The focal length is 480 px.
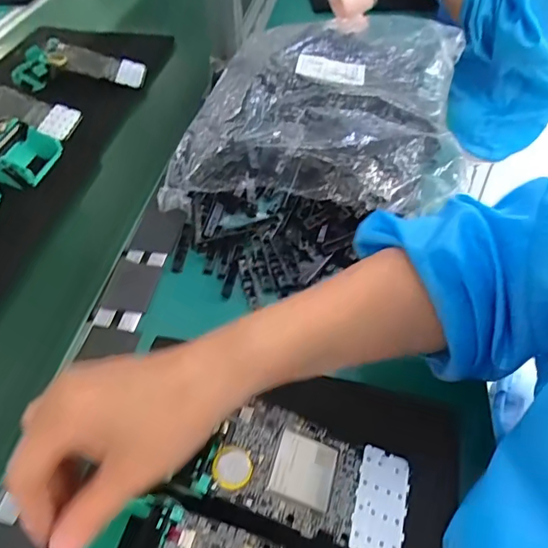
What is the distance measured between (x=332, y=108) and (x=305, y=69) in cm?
10.1

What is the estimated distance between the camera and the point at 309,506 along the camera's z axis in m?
0.295

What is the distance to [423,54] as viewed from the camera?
567mm

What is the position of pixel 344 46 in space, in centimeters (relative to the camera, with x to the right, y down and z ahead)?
(8.7, -28.2, 60.3)

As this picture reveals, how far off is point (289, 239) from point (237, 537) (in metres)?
0.281

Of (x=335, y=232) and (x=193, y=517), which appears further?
(x=335, y=232)

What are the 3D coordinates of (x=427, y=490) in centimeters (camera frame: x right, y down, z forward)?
(12.0, 17.0, 37.8)

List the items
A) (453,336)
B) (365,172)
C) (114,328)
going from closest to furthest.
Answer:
(453,336), (114,328), (365,172)

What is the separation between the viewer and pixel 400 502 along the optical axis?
314 mm

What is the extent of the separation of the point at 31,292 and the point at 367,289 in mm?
343

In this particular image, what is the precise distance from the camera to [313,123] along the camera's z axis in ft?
1.692

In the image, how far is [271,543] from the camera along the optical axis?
0.922 ft

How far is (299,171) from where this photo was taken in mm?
505

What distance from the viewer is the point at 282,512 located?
0.953 feet

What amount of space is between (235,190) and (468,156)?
0.703 meters

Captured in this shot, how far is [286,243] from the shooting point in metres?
0.484

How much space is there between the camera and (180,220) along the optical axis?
1.643ft

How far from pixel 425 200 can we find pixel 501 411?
0.687 feet

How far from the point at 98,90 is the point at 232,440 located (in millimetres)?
579

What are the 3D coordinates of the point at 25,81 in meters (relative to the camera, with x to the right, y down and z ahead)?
(-0.354, -0.273, 0.683)

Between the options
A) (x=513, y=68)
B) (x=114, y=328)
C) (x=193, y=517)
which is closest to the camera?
(x=193, y=517)

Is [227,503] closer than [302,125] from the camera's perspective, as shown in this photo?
Yes

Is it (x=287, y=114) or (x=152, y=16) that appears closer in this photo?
(x=287, y=114)
